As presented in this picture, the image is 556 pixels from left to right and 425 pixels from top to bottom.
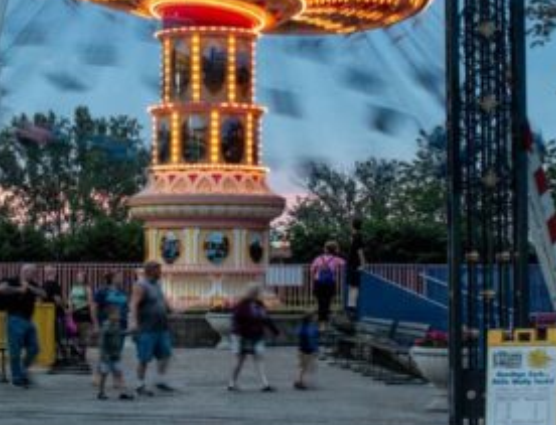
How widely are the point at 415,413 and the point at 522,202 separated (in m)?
4.89

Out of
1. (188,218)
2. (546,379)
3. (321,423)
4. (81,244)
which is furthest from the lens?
(81,244)

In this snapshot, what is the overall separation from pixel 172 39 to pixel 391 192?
1741 inches

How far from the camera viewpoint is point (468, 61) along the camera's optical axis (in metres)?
13.8

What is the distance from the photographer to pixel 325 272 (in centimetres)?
3247

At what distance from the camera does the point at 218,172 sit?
36656 millimetres

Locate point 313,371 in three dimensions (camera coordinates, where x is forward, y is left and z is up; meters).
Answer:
(22.07, -0.49, -2.22)

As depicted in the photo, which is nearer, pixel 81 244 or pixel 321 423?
pixel 321 423

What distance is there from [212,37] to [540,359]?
24.4 metres

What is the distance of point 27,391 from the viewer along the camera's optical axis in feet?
67.5

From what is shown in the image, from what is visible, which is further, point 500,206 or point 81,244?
point 81,244

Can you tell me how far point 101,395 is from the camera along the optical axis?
1950 centimetres

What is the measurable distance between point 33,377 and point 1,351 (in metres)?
1.03

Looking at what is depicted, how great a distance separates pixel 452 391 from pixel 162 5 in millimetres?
24075

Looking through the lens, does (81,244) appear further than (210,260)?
Yes

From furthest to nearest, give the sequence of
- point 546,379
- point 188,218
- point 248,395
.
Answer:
1. point 188,218
2. point 248,395
3. point 546,379

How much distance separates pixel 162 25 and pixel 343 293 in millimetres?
7956

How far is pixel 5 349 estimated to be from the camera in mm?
23314

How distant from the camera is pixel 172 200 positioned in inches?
1433

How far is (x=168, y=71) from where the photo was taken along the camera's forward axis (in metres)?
36.7

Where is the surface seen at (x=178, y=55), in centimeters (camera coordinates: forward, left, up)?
(3659, 234, 369)

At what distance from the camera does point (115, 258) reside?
5463 cm

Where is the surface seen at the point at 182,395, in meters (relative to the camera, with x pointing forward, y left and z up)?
(20.31, 1.24, -2.36)
